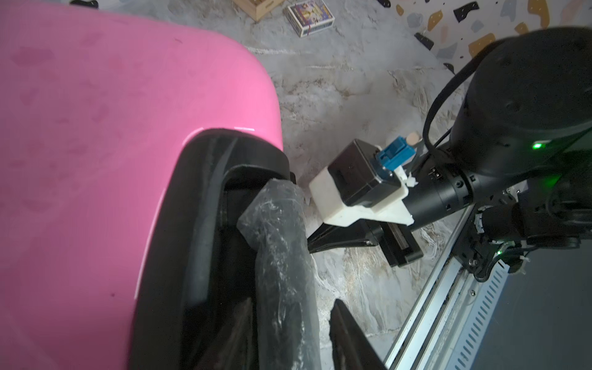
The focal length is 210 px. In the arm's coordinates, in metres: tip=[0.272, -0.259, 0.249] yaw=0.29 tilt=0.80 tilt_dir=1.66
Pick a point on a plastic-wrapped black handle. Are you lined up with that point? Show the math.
Plastic-wrapped black handle: pixel (281, 239)
Where the gripper would land if it went straight down: (292, 308)
Error right in the picture ≈ -0.007 m
Error up in the picture ≈ 0.028 m
Picture right, in the arm's axes = (cos(yaw), sin(yaw)) = (cos(0.29), sin(0.29)) = (0.958, 0.286)
Picture up, in the arm's axes = (-sin(yaw), cos(yaw)) = (-0.286, 0.958)
Move = error right × picture right + error up × picture up = -0.007 × (0.958, 0.286) + 0.028 × (-0.286, 0.958) = (-0.015, 0.025) m
Target = tip + move = (0.272, -0.259) + (-0.015, 0.025) = (0.257, -0.234) m
Length of the move = √((-0.015)² + 0.025²) = 0.029 m
Lined up (within 0.02 m)? 0.029 ≥ 0.02, so no
